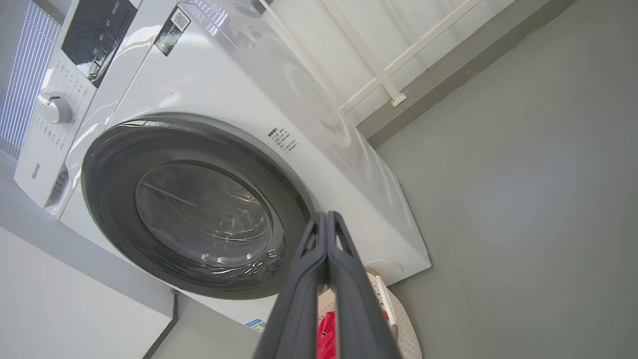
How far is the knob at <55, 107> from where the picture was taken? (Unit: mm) ~408 mm
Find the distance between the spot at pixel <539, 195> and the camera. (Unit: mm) ~501 mm
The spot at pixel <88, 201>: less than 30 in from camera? yes
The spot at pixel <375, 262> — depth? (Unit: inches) ~21.8 in
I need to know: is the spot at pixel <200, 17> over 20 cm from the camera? yes
